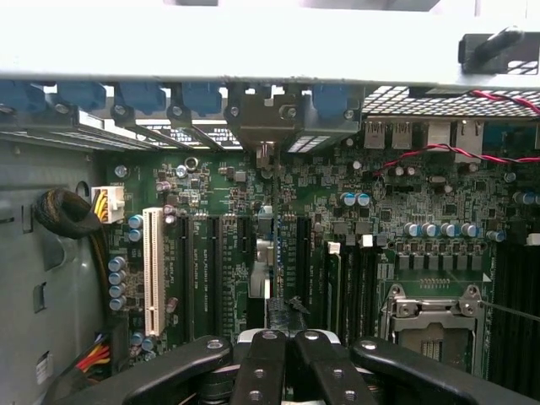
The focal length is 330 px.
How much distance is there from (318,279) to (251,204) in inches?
2.78

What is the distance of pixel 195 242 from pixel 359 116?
0.494 feet

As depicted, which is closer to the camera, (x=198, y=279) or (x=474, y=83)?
(x=474, y=83)

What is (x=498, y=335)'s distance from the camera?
239 mm

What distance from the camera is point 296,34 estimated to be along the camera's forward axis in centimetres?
7.7

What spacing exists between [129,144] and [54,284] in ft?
0.292

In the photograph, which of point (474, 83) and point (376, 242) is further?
point (376, 242)

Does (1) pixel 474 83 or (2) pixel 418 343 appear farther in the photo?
(2) pixel 418 343

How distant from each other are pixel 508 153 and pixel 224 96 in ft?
0.707

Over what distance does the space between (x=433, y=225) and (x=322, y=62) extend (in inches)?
7.22

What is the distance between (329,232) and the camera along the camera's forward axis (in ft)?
0.762

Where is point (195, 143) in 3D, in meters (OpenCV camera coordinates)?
(-0.046, -0.039, 0.205)

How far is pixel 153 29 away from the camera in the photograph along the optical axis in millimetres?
76

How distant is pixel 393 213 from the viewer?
0.232 metres

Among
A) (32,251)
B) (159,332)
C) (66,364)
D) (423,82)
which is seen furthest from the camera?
(159,332)

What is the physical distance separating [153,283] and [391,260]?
165 mm

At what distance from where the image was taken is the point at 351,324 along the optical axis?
235mm

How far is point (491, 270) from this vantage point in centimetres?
23.6

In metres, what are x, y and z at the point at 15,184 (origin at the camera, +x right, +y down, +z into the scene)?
(-0.119, -0.010, 0.154)

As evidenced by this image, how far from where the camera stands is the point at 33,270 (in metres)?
0.167

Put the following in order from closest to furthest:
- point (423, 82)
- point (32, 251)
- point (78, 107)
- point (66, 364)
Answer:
1. point (423, 82)
2. point (78, 107)
3. point (32, 251)
4. point (66, 364)

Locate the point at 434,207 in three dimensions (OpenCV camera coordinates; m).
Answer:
(0.116, 0.001, 0.232)

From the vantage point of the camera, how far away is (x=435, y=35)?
0.077 meters
